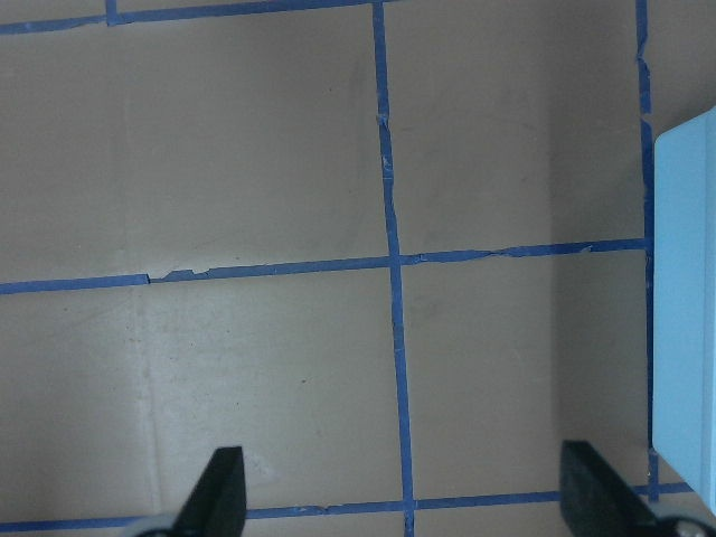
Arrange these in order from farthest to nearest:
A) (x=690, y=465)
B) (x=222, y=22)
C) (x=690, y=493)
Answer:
(x=690, y=493), (x=222, y=22), (x=690, y=465)

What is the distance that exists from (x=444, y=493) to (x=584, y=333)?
20.4 cm

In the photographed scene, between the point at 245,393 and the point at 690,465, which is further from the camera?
the point at 245,393

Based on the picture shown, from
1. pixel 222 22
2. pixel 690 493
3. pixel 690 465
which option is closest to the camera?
pixel 690 465

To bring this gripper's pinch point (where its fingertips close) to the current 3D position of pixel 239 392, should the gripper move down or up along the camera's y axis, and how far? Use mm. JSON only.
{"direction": "down", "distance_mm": 62}

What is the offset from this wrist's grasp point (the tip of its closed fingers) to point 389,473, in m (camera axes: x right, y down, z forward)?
(0.013, 0.143, 0.342)

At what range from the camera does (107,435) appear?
50.1cm

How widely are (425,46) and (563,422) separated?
374 millimetres

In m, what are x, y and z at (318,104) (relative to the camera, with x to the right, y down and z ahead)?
(-0.042, -0.146, 0.471)

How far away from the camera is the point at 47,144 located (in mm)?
476

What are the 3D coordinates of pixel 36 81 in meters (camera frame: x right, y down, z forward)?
(-0.301, -0.169, 0.471)

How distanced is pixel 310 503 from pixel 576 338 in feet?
0.991

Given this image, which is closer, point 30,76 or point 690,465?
point 690,465

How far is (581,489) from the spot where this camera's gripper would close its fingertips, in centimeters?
5.2

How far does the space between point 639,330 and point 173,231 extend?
0.446 meters

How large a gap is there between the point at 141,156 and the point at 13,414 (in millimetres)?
282

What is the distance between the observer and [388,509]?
1.657 ft

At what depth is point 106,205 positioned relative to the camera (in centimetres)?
48.1

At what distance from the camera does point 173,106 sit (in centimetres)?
47.2

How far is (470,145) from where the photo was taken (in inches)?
18.60

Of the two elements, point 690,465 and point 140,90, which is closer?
point 690,465

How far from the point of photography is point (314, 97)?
18.52 inches

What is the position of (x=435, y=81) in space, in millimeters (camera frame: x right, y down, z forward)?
(64, -166, 468)

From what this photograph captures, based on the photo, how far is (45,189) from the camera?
1.574 ft

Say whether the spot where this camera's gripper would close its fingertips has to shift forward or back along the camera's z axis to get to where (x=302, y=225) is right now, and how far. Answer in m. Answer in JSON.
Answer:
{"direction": "forward", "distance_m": 0.321}

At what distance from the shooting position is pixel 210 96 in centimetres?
47.1

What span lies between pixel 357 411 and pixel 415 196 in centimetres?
21.2
